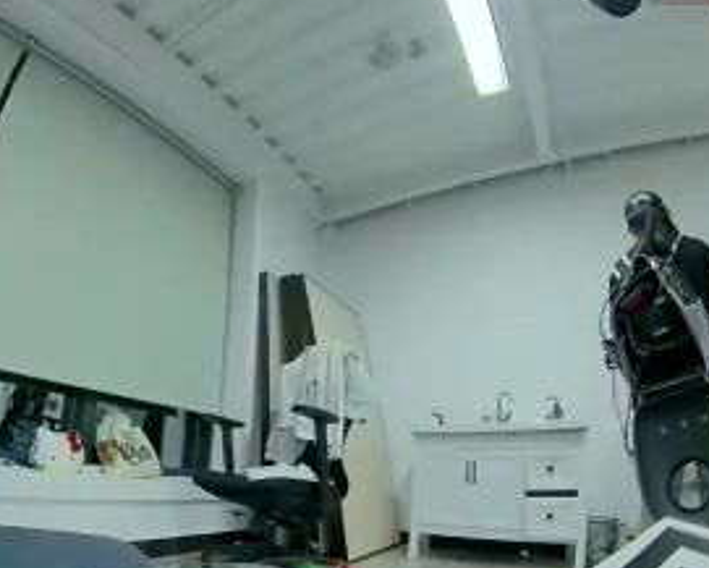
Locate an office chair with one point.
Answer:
[281, 482]

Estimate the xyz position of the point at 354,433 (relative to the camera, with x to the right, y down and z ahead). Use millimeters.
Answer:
(36, 953, 2506)

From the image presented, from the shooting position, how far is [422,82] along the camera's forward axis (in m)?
2.807

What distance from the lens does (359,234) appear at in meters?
3.836

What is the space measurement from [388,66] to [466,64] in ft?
1.670

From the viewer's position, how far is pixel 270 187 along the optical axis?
3.234m

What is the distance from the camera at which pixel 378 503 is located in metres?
2.428

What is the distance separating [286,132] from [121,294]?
6.210 feet

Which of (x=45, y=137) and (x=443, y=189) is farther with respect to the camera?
(x=443, y=189)

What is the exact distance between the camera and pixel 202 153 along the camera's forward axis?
8.982 ft

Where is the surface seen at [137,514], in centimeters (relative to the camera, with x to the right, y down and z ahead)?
(-92.2, 102.9, 137.3)

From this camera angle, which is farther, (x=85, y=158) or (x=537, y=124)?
(x=537, y=124)

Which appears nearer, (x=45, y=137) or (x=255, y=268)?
(x=45, y=137)

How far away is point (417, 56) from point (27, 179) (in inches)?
95.06

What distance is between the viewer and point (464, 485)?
224.6 centimetres

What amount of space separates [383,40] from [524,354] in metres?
2.249

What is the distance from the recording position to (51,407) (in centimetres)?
134.3

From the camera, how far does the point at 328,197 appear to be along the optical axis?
3892mm
